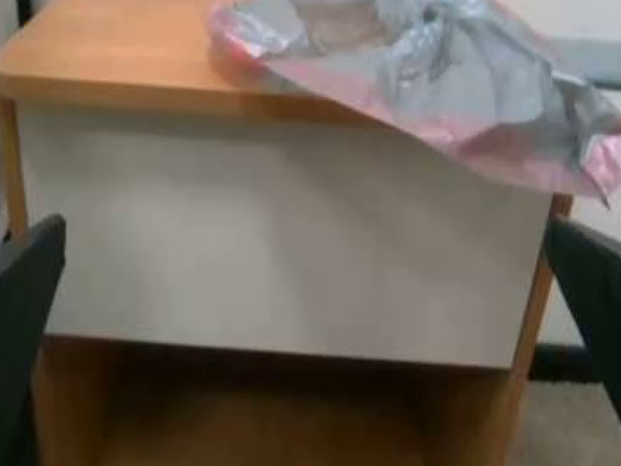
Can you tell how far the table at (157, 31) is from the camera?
41.6cm
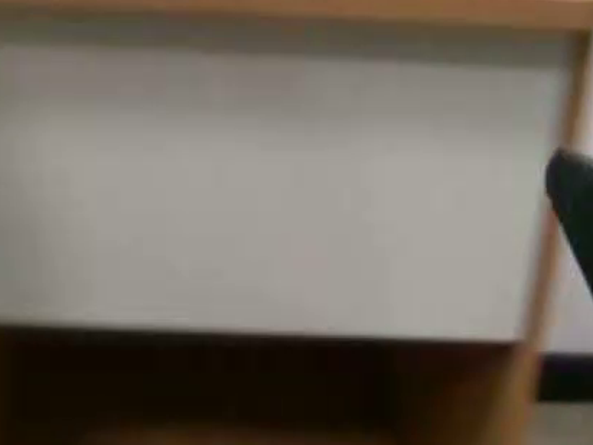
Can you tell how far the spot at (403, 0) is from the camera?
34.5cm
